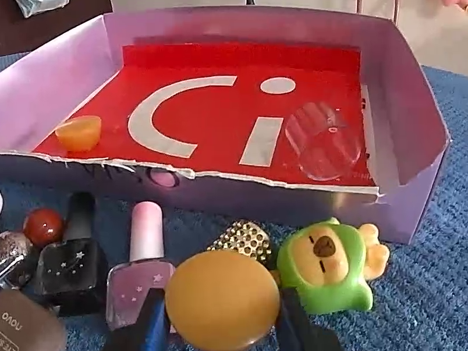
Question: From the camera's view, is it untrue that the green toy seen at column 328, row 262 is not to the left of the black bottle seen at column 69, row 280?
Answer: no

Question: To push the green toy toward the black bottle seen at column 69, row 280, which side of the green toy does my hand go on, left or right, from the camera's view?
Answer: right

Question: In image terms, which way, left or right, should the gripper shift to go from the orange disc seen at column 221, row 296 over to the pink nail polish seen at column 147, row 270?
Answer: left

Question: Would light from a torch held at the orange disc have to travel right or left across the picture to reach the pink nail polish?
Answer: left

